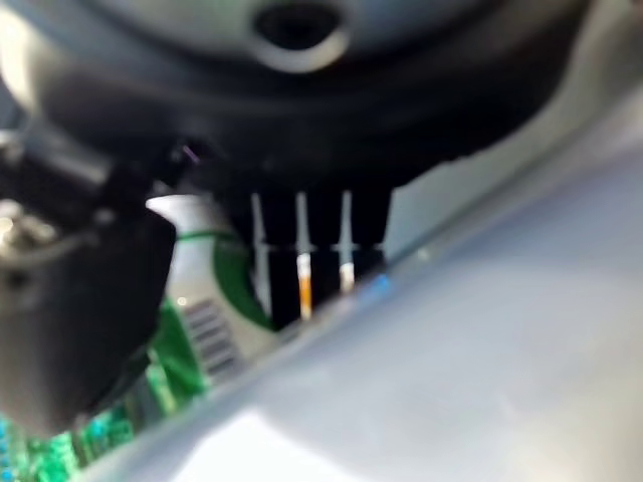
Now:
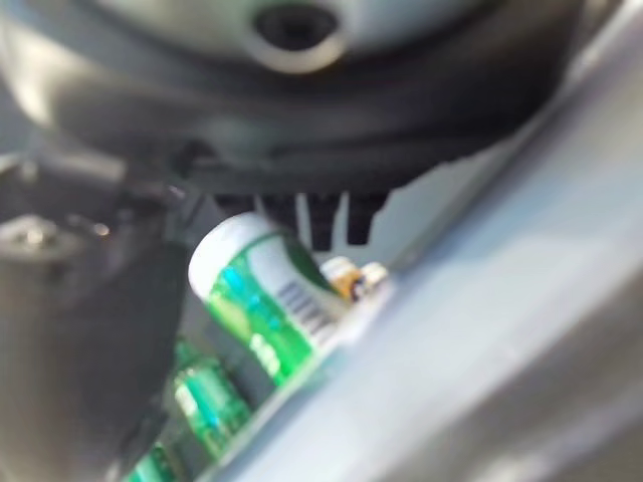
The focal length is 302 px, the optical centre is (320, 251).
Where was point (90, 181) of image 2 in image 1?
moved
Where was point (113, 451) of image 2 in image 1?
on the gripper
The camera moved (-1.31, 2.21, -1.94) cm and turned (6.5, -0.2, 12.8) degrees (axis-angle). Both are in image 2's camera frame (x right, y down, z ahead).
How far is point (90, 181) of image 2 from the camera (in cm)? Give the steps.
In image 1: it moved, so can't triangulate
Depth ≈ 6.0 cm
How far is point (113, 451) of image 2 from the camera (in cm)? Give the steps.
In image 1: it moves with the camera, so can't triangulate
Depth ≈ 7.6 cm
